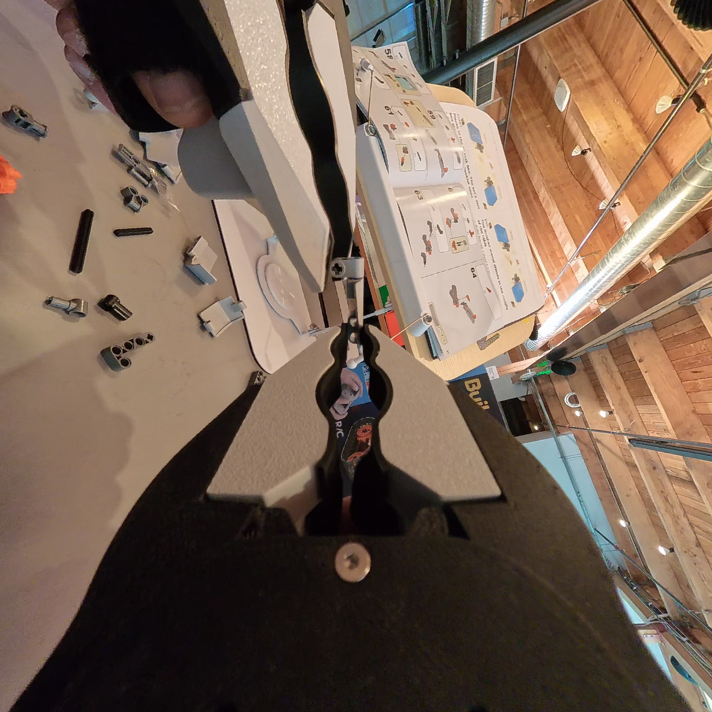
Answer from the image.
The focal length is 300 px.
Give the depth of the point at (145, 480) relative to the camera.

Roughly 17.6 centimeters from the viewpoint.

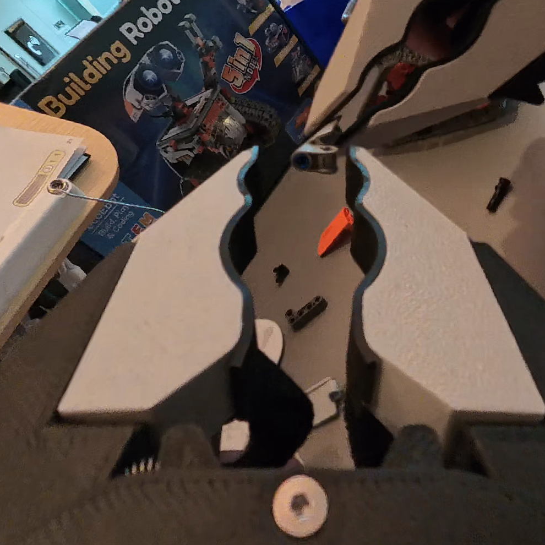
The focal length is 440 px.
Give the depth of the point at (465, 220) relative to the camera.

Roughly 28.5 centimeters from the viewpoint.

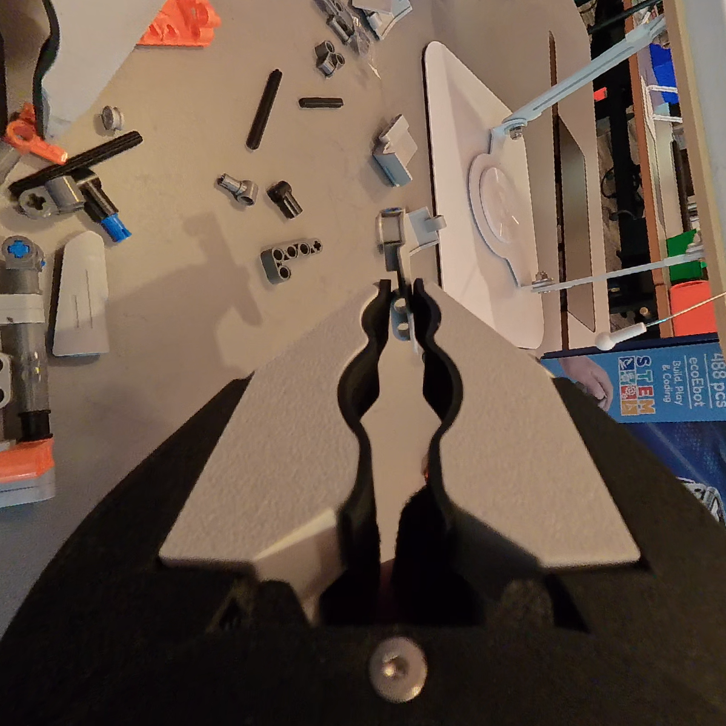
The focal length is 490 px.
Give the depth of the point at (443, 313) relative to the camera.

Roughly 11.4 centimeters from the viewpoint.

